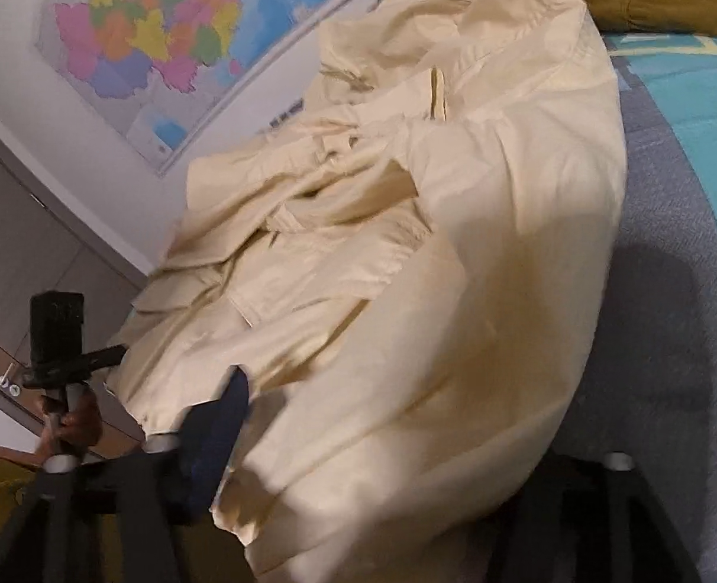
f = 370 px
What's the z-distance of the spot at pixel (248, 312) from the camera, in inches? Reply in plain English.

The camera is separated from the spot at pixel (248, 312) by 8.4 in.

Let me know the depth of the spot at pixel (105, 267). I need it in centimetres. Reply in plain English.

From where the picture was taken, the spot at pixel (105, 267) is about 135.0 cm away.

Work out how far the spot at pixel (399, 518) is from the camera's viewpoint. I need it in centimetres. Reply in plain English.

The spot at pixel (399, 518) is at a depth of 6.8 cm.

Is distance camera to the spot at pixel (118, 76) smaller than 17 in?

no

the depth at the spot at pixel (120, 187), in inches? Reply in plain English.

From the viewpoint of this photo, the spot at pixel (120, 187) is 40.9 in away.

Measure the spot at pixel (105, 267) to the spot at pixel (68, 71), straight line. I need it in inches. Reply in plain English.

A straight line from the spot at pixel (105, 267) to the spot at pixel (68, 71) would be 38.1 in long.

